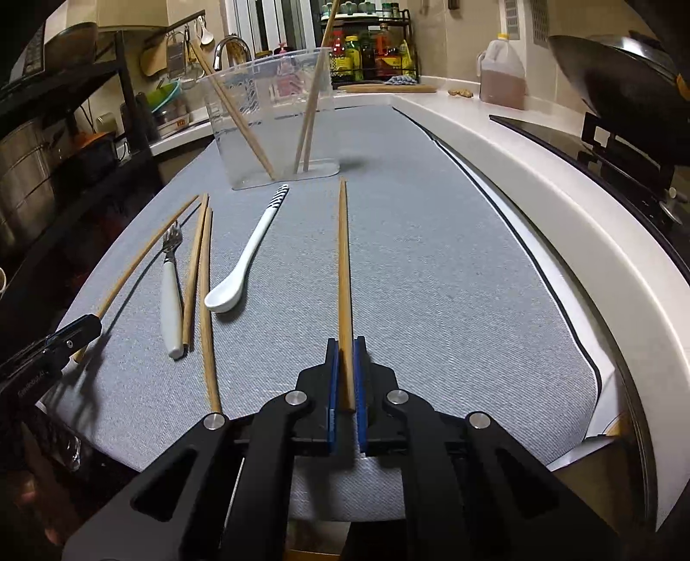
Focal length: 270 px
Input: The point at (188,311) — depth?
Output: 15.7 centimeters
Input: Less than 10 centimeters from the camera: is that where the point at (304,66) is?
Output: no
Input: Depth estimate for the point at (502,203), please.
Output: 21.4 centimeters
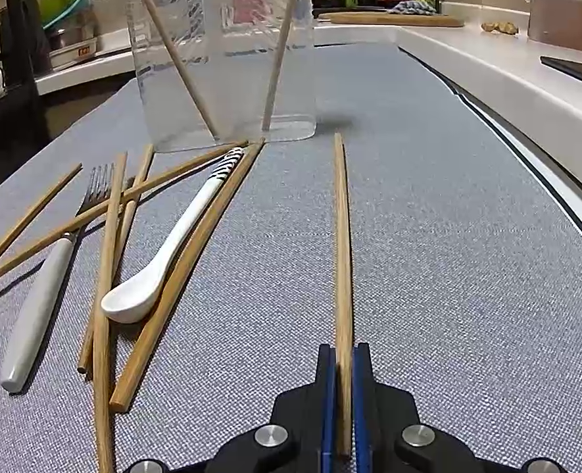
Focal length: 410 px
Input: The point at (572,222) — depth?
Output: 18.3 centimeters
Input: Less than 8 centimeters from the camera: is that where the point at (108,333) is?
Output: no
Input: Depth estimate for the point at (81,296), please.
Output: 17.8 centimeters
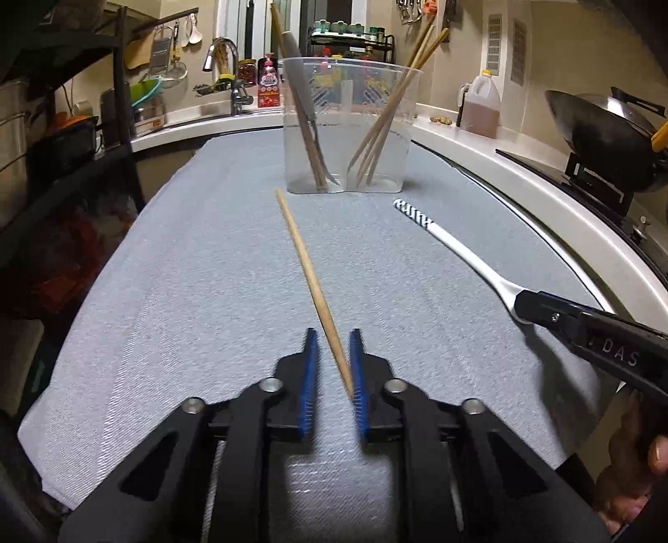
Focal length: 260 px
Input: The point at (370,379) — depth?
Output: 8.9 centimeters
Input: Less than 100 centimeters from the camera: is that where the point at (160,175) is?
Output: yes
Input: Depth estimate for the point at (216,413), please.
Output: 6.9 centimeters
